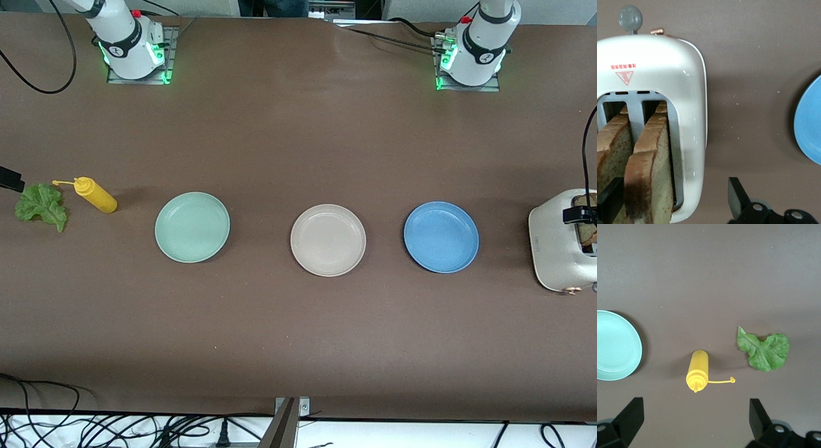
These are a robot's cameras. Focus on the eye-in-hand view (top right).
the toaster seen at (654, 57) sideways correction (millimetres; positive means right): -20
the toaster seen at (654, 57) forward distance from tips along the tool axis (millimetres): 10
